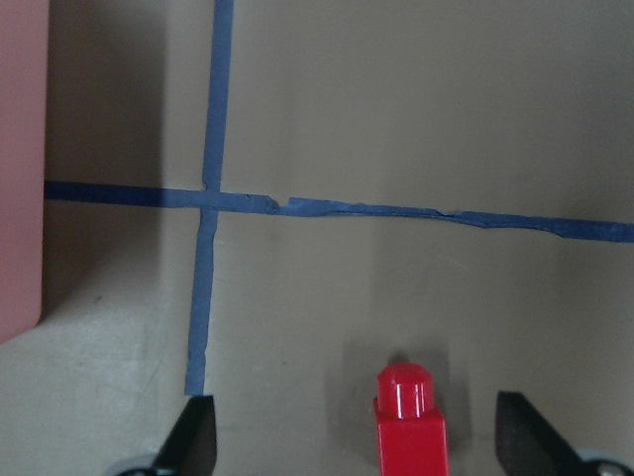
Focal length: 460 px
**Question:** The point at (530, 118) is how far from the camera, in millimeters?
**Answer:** I'd say 235 mm.

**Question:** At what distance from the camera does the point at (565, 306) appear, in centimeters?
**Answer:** The point at (565, 306) sits about 23.7 cm away.

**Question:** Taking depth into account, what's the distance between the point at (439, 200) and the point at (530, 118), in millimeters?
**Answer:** Around 62 mm, point to point.

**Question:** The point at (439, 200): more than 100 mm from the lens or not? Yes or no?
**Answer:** yes

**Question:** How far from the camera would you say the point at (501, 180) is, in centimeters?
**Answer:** Estimated at 23.7 cm.

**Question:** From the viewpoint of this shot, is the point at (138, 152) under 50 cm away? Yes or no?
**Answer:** yes

